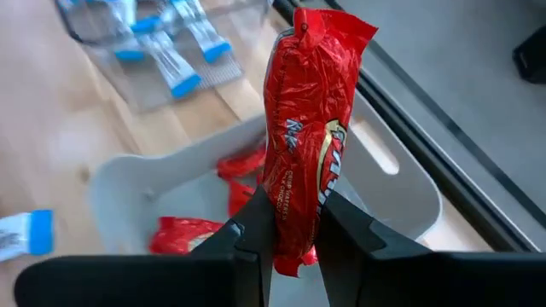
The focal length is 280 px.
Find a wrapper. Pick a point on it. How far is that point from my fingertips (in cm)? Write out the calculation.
Where the fingertips would meet: at (298, 199), depth ≈ 10.9 cm
Wrapper: at (294, 243), depth ≈ 8.4 cm
Ahead = object depth − fingertip depth = 8.4 − 10.9 = -2.5 cm
Right of the fingertips ≈ -0.3 cm
Down from the fingertips ≈ 0.9 cm
Total distance = √(ahead² + right² + down²) = √((-2.5)² + (-0.3)² + 0.9²) = 2.7 cm
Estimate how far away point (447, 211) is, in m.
0.272
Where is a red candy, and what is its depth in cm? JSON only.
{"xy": [307, 128], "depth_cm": 7.7}
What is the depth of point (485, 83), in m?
1.679
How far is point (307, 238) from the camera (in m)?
0.084
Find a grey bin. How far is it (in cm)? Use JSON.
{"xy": [401, 196], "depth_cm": 20.8}
